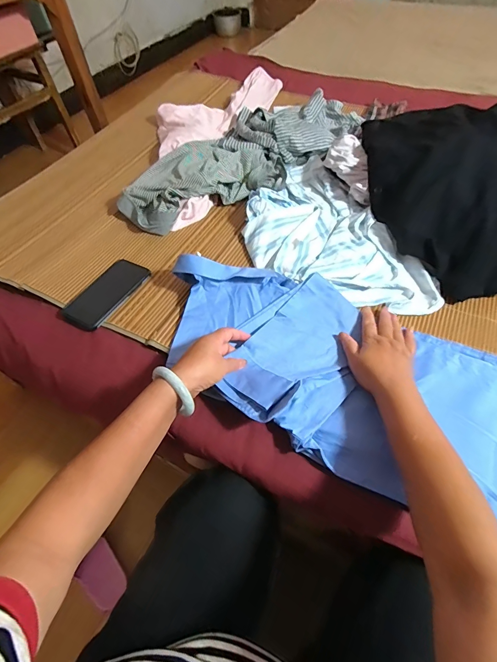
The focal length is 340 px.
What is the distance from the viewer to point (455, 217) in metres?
0.584

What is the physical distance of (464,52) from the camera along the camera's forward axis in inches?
51.81

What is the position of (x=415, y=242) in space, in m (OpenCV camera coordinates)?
(0.298, -0.158, 0.609)

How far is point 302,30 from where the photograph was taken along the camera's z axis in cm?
145.2

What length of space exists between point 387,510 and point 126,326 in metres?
0.485

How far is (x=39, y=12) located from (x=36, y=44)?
4.15 inches

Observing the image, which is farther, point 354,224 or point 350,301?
point 354,224

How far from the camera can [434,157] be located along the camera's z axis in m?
0.612

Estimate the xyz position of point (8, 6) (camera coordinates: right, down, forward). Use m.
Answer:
(-0.744, -1.008, 1.059)

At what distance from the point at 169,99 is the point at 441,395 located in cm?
109.5

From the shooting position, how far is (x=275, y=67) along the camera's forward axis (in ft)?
3.622

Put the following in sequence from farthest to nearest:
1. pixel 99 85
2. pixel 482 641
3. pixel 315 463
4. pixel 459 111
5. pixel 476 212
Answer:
pixel 99 85 → pixel 459 111 → pixel 476 212 → pixel 315 463 → pixel 482 641

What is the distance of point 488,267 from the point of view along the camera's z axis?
590mm

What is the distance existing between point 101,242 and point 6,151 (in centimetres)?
148.0

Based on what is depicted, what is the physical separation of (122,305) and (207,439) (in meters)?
0.282

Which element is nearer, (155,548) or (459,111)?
(155,548)

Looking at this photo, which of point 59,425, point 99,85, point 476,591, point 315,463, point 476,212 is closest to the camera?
point 476,591

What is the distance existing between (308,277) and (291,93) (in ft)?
2.693

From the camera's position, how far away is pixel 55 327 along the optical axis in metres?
0.600

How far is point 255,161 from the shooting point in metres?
0.797

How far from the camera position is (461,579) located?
0.913 feet

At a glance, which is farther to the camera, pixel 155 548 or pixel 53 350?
pixel 53 350

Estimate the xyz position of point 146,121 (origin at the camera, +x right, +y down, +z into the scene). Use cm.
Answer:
(-30.1, -61.9, 100.7)
